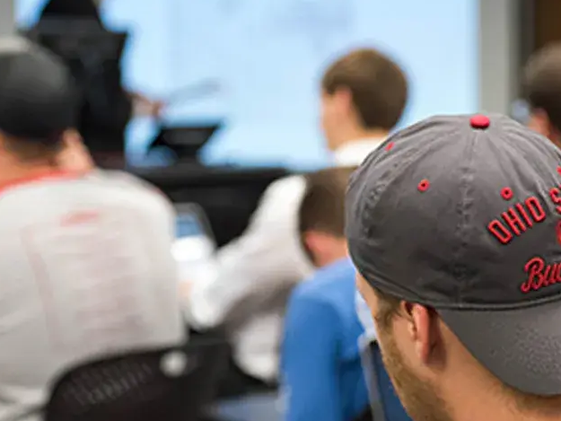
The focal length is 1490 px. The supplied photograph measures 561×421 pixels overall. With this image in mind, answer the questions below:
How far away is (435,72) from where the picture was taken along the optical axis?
7649 mm

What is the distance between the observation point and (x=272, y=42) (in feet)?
23.6

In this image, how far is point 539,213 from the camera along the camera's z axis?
1093 millimetres

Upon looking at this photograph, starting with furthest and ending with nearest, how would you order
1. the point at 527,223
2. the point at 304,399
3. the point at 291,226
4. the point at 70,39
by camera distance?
the point at 70,39, the point at 291,226, the point at 304,399, the point at 527,223

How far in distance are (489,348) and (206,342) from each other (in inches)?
62.2

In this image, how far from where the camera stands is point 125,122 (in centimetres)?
476

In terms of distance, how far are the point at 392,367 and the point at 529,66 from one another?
2574 millimetres

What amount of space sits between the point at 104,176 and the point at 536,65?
1249mm

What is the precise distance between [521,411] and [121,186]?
1.74 metres

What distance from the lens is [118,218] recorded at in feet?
8.81

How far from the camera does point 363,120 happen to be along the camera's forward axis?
347cm

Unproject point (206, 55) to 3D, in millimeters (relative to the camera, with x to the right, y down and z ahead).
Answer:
(-344, -726, 6971)

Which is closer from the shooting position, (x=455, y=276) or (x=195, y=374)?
(x=455, y=276)

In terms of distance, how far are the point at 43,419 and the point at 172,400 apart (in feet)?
0.80

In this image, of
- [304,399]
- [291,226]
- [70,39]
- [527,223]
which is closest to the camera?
[527,223]

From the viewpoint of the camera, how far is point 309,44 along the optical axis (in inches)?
286

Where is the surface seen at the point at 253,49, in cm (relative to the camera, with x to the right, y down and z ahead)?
(-13, -77, 714)

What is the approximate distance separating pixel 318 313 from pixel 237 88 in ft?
15.7

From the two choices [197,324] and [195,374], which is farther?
[197,324]

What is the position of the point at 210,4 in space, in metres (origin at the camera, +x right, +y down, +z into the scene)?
(-0.33, -0.97, 6.98)

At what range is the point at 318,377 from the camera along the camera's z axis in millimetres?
2376

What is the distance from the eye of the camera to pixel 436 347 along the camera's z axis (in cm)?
113
